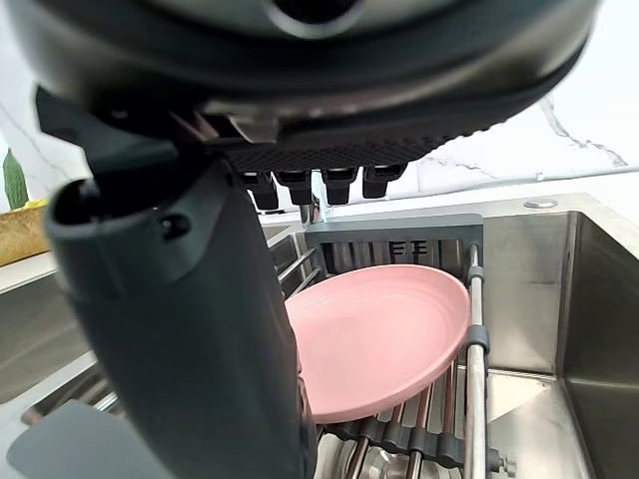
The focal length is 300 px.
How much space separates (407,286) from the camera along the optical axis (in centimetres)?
28.7

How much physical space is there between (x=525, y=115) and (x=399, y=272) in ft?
0.929

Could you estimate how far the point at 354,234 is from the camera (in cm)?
37.2

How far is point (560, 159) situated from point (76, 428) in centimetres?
53.4

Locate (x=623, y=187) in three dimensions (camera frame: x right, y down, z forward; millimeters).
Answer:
(355, -68, 349)

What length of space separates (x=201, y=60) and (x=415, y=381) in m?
0.185

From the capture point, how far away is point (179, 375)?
5.4 cm

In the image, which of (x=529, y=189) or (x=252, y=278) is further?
(x=529, y=189)

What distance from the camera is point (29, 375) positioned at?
458 millimetres

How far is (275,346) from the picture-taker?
6.9 cm

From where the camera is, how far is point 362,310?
29.2cm

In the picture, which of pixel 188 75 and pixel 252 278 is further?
pixel 252 278

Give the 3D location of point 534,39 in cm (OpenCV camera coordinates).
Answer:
(3.0, -3.0, 4.3)

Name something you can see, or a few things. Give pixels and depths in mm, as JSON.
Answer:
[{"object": "plate", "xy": [388, 330], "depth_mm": 254}]

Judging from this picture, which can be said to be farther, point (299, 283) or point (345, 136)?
point (299, 283)

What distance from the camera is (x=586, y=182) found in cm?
38.0

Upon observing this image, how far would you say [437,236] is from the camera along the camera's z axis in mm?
325

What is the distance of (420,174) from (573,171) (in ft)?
0.633
